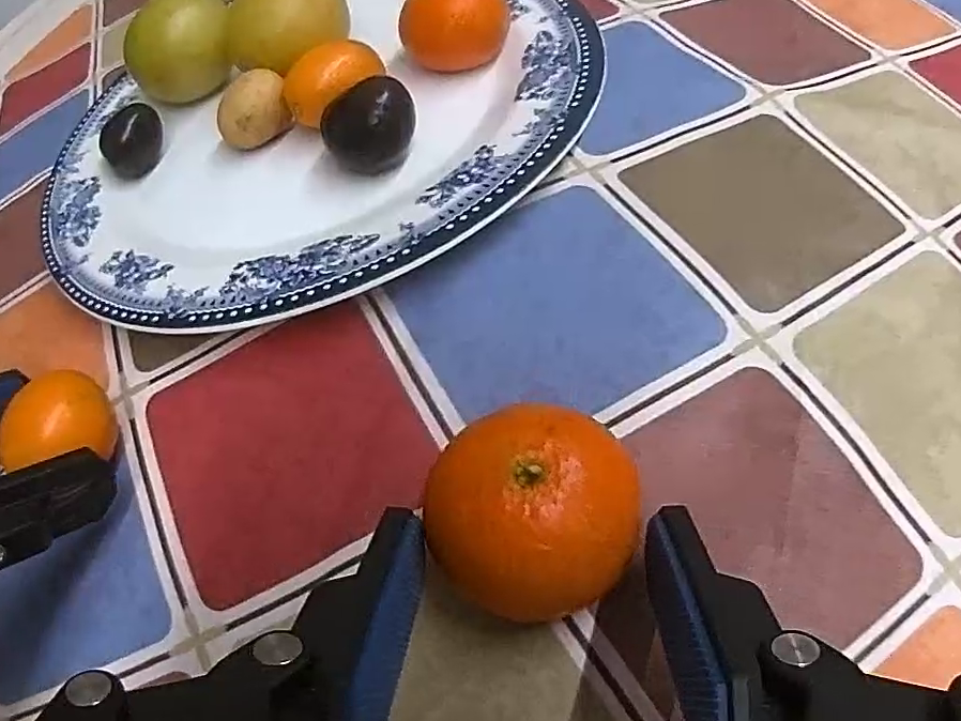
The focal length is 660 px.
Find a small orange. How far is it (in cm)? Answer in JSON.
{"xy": [533, 501], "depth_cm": 10.9}
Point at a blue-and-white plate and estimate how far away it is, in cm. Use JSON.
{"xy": [224, 241], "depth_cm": 18.7}
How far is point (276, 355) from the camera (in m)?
0.17
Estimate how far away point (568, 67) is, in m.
0.21
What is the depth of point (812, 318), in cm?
16.3
